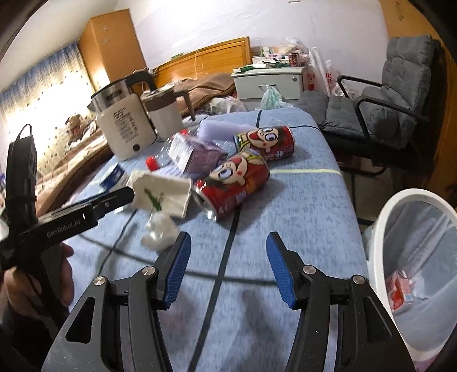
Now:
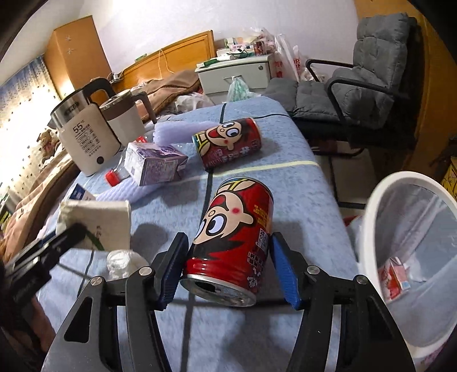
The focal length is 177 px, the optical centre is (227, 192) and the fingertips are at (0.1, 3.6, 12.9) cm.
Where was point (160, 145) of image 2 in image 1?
[204, 139]
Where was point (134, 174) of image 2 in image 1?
[178, 162]
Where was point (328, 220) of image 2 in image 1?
[345, 220]
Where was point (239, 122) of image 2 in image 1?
[276, 129]
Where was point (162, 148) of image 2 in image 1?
[205, 143]
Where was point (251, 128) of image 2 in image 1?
[286, 135]
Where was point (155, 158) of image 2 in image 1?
[201, 150]
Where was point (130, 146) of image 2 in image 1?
[178, 136]
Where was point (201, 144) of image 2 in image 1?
[243, 144]
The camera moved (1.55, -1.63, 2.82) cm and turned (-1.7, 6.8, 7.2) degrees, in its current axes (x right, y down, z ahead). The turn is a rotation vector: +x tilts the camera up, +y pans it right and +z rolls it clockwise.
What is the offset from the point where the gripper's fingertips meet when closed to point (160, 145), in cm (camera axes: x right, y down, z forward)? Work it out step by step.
In image 1: (204, 139)
Lens distortion: too large to triangulate
Depth by eye: about 21.8 cm
Right of the camera: about -9.0 cm
Down from the camera: about -6.3 cm
Offset = (right, down, depth) - fingertips = (-9.0, -6.3, 21.8) - (0.1, 3.6, 12.9) = (-9.1, -9.9, 8.9) cm
Between the fingers? no
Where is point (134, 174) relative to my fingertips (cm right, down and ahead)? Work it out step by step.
In image 1: (178, 162)
Lens distortion: too large to triangulate
Depth by eye: about 19.3 cm
Right of the camera: about -11.3 cm
Down from the camera: about -2.1 cm
Offset = (right, down, depth) - fingertips = (-11.3, -2.1, 19.3) - (0.1, 3.6, 12.9) = (-11.4, -5.7, 6.4) cm
Between the fingers? no
